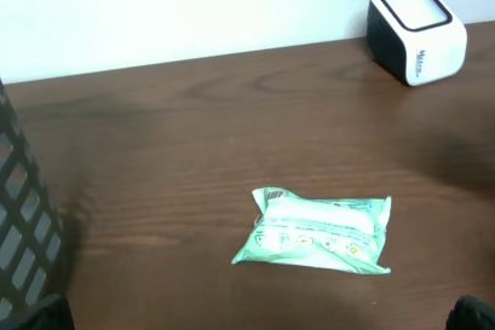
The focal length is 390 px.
gripper approach offset of the green packet seen at column 320, row 233: 20 centimetres.
the green packet seen at column 320, row 233 side-to-side offset from the gripper axis: Right 5 centimetres.
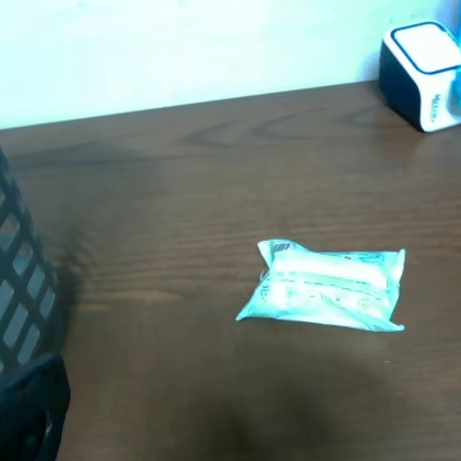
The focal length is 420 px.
gripper approach offset of the packet seen at column 329, row 288: 20 centimetres.
the packet seen at column 329, row 288 side-to-side offset from the gripper axis: Right 5 centimetres.
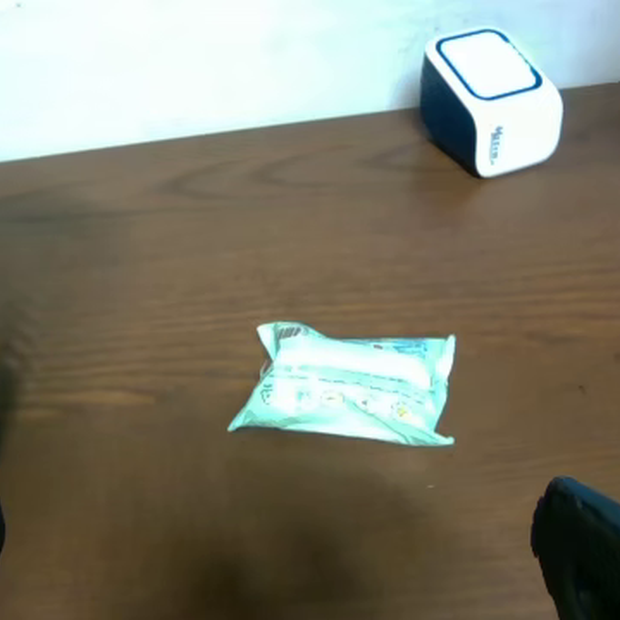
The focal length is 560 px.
gripper approach offset of the small greenish packet seen at column 353, row 388: 20 centimetres.
the small greenish packet seen at column 353, row 388 side-to-side offset from the gripper axis: Right 5 centimetres.
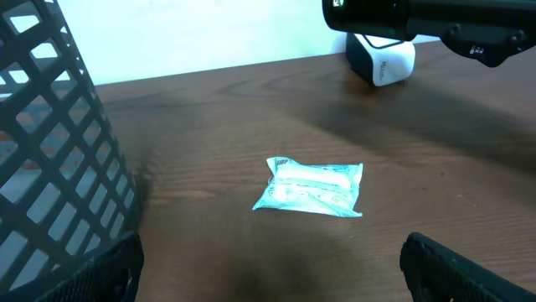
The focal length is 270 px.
gripper approach offset of the packet seen at column 313, row 189: 20 centimetres.
the packet seen at column 313, row 189 side-to-side offset from the gripper axis: Right 5 centimetres.
